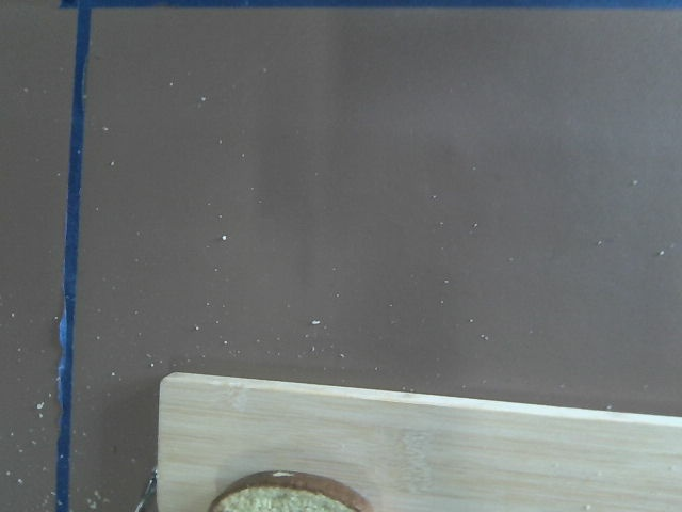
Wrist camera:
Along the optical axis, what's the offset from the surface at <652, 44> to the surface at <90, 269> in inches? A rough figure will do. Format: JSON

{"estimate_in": 2}

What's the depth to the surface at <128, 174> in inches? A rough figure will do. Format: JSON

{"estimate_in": 13}

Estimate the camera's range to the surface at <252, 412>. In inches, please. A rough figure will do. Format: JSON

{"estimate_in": 12}

